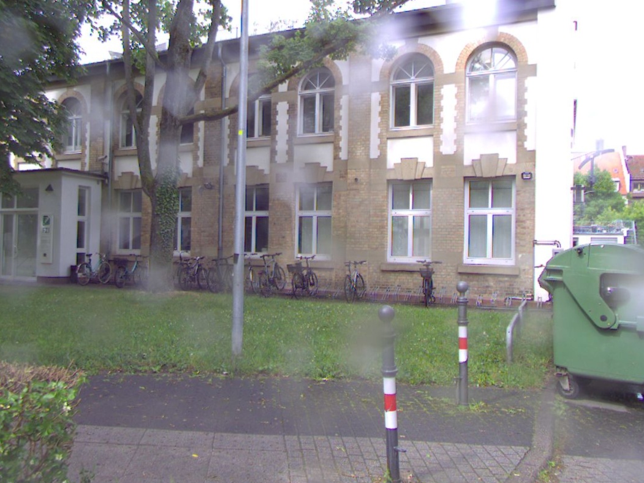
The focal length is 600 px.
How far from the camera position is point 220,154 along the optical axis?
19.5 metres

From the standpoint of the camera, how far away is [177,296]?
11.7 meters

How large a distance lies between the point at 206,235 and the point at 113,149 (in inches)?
199

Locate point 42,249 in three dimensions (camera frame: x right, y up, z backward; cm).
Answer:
(-945, -28, -1944)

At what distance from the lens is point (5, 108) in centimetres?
1382

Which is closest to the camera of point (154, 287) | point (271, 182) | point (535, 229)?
point (154, 287)

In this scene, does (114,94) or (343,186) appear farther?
(114,94)

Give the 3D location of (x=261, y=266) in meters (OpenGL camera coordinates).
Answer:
(-1.70, -0.68, -16.91)

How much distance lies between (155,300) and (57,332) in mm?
4107

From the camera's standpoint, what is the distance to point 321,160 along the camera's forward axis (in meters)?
18.3

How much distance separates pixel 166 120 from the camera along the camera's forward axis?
13382mm

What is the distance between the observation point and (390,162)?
1764cm

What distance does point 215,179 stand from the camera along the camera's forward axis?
767 inches

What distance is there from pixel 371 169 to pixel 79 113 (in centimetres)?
1163

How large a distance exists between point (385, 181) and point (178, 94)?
6636 millimetres

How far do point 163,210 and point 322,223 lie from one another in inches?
260

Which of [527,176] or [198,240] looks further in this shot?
[198,240]

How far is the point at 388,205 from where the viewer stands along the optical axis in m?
17.8

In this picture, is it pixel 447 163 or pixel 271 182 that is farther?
pixel 271 182

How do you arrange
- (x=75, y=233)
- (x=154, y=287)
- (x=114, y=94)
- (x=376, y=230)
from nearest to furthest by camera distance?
(x=154, y=287) → (x=376, y=230) → (x=114, y=94) → (x=75, y=233)

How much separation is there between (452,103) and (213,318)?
10.7 metres

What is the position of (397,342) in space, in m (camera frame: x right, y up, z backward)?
(0.92, -1.20, -7.68)

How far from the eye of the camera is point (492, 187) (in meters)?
17.4
